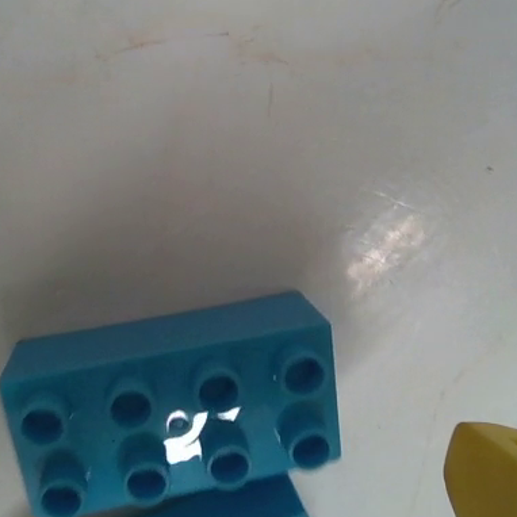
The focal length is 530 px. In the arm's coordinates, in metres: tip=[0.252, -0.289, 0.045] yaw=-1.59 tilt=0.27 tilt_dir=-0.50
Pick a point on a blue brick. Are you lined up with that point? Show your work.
Blue brick: pixel (145, 412)
Spot straight below the gripper: (189, 428)
Offset right in the picture: about -0.008 m
Offset up in the picture: about 0.005 m
Picture right, in the arm's axes = (cos(yaw), sin(yaw)) = (cos(-1.59), sin(-1.59)) = (-0.019, -1.000)
Picture up, in the arm's axes = (-sin(yaw), cos(yaw)) = (1.000, -0.019)
Move = offset right * picture right + offset up * picture up = -0.008 * (-0.019, -1.000) + 0.005 * (1.000, -0.019) = (0.005, 0.008) m
New position = tip + move = (0.252, -0.289) + (0.005, 0.008) = (0.257, -0.281) m
Length of the move = sqrt(0.005^2 + 0.008^2) = 0.009 m
Lined up (within 0.02 m)? 0.009 < 0.02, so yes
